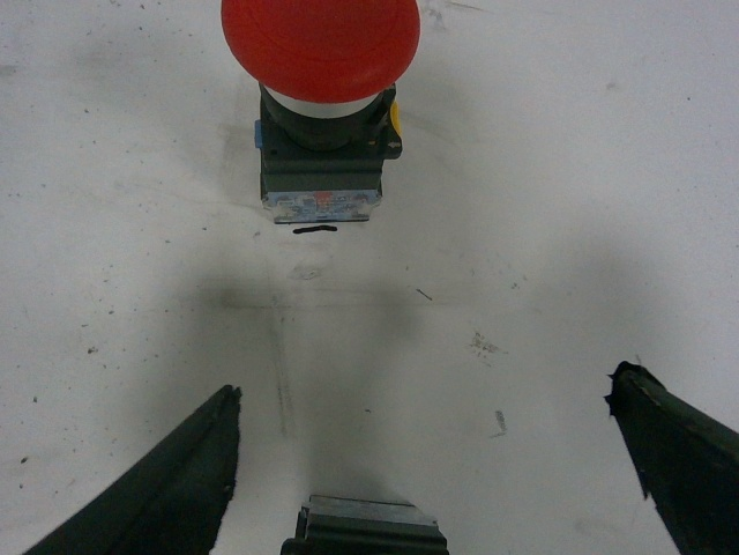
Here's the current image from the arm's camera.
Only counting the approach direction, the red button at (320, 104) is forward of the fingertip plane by 25 mm.
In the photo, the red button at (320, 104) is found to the left of the gripper.
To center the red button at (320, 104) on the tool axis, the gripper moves 18 mm to the left and 54 mm up.
